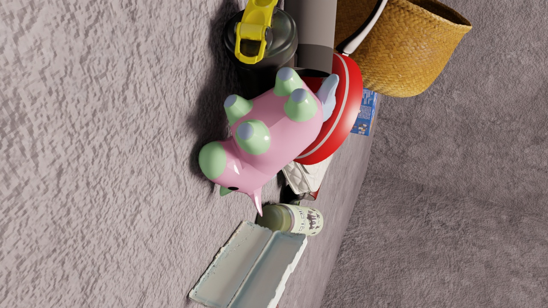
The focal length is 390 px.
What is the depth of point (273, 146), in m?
0.475
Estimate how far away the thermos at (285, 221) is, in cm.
91.9
